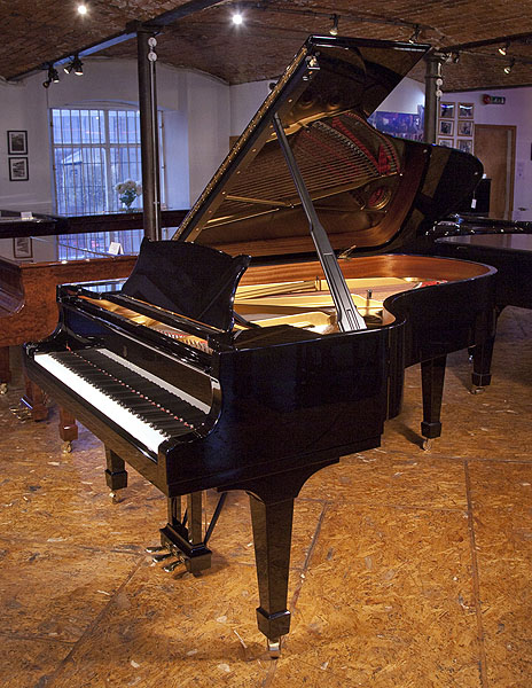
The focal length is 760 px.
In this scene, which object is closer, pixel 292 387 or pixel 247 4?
pixel 292 387

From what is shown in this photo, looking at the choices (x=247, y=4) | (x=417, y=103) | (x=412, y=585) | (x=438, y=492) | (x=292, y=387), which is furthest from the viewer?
(x=417, y=103)

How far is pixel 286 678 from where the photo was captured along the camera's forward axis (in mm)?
2168

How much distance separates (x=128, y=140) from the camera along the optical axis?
13.0 metres

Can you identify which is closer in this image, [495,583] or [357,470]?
[495,583]

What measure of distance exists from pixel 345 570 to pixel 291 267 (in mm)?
1712

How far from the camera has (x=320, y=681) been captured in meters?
2.15

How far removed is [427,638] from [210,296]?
49.2 inches

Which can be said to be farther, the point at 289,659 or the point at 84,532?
the point at 84,532

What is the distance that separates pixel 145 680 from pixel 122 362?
1.02 m

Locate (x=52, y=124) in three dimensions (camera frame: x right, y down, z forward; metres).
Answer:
(-3.40, -3.49, 12.09)

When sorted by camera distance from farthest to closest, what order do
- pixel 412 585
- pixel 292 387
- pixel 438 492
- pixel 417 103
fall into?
pixel 417 103, pixel 438 492, pixel 412 585, pixel 292 387

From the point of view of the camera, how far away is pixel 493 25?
805 cm

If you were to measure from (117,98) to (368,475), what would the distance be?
390 inches

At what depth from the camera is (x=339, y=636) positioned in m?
2.36

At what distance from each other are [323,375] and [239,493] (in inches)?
53.8

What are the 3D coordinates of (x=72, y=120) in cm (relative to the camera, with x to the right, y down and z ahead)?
(-315, -363, 1238)

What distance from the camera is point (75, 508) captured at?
3.27 meters

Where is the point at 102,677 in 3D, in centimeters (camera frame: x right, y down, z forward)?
(-47, 95, 216)

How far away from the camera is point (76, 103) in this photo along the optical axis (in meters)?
12.0

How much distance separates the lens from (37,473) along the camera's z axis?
3.64 m

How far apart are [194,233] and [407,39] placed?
23.4ft

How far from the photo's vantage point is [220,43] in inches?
429
